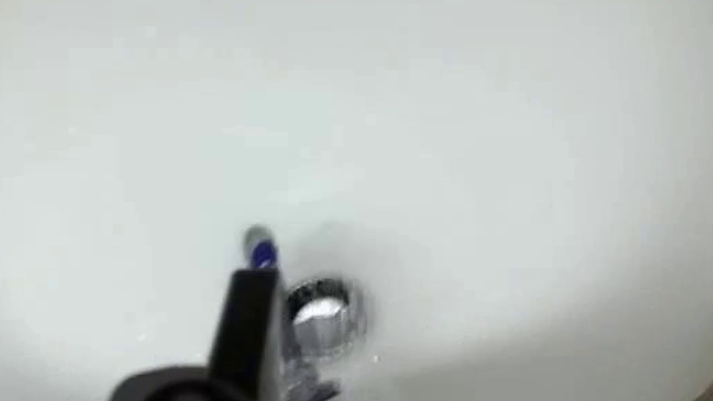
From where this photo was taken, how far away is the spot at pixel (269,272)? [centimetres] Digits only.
15.1
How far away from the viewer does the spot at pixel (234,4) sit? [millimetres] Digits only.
383
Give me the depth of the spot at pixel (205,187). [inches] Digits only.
16.9
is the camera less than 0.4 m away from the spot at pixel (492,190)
No.
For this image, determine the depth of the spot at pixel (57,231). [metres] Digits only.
0.389
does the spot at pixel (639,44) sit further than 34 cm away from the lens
Yes.
